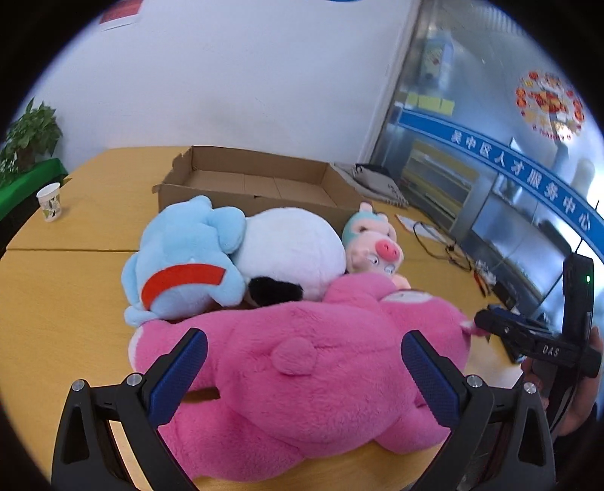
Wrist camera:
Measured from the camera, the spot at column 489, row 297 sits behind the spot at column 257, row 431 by 14.5in.
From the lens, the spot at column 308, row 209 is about 16.2in away.
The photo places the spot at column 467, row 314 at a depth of 15.9in.
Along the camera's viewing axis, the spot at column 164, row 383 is 2.6in out.
